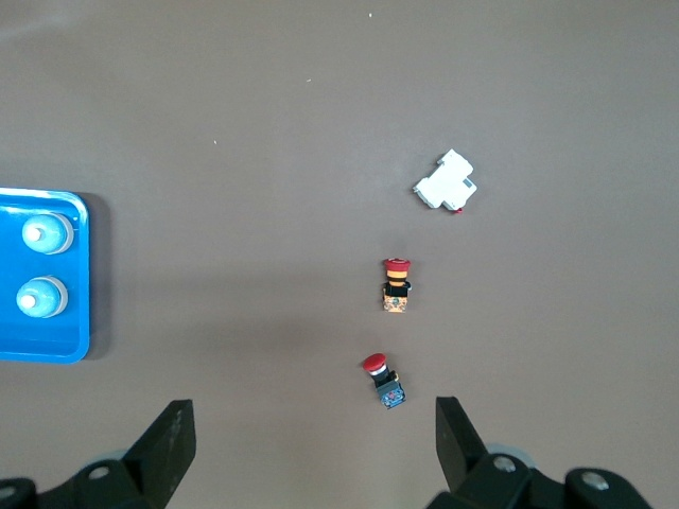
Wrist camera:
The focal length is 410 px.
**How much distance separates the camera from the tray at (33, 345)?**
25.5 inches

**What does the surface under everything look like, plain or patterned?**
It is a plain, smooth grey surface with a few tiny white specks.

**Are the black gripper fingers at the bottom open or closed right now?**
The gripper is open, with a wide gap between its two fingers.

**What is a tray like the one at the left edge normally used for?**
Holding or carrying things

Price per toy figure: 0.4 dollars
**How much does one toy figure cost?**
One toy figure costs 0.4 dollars.

